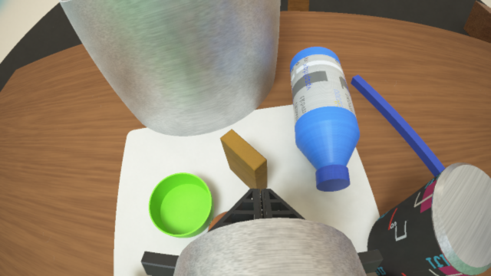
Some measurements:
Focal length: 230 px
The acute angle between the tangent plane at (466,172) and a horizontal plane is 0°.
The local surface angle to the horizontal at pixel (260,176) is 90°.
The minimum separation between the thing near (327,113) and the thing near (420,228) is 0.04 m.
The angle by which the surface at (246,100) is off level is 86°.
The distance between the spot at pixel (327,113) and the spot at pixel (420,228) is 0.12 m.
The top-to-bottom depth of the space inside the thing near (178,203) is 0.02 m.
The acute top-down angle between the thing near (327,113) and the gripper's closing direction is 87°.
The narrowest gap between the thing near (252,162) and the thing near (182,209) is 0.03 m.
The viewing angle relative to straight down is 34°.
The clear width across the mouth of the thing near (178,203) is 0.06 m.
